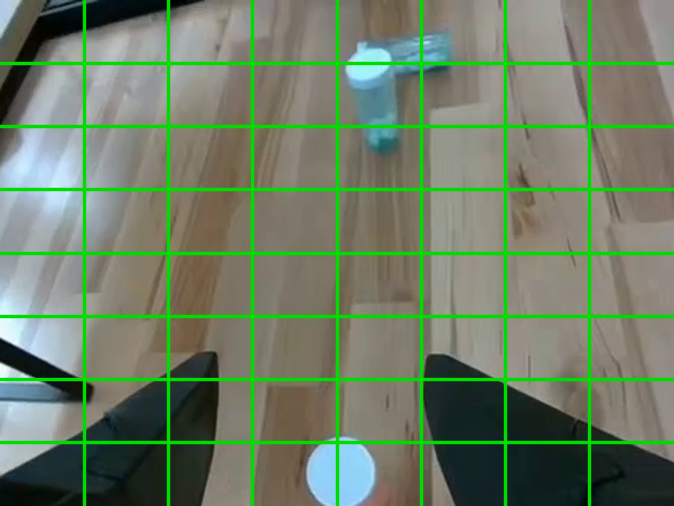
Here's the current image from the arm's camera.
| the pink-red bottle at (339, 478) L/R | right |
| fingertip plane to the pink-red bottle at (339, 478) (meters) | 0.06 |
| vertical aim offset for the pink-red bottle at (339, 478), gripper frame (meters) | 0.08 down |
